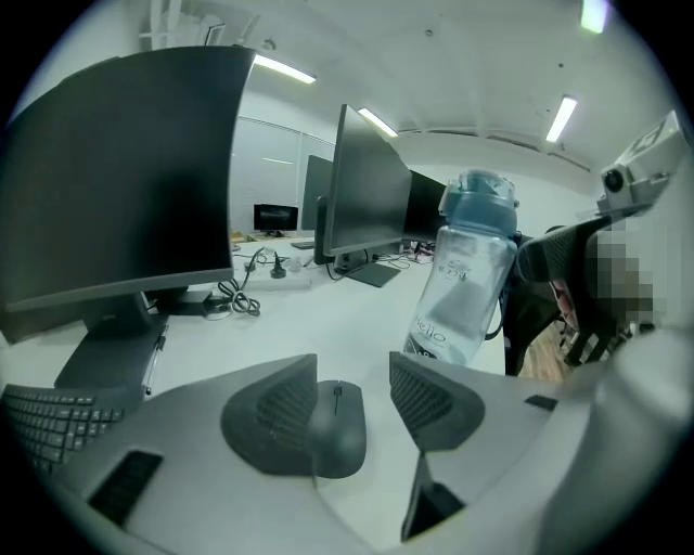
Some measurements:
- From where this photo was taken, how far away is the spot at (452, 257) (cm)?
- 13.2 centimetres
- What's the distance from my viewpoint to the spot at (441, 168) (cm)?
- 324.2 centimetres
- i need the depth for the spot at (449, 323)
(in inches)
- 5.4 inches
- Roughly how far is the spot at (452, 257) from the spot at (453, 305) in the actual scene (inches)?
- 1.7 inches
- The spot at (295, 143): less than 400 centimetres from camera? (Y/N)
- Y
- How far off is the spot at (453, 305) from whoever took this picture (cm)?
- 13.5 centimetres
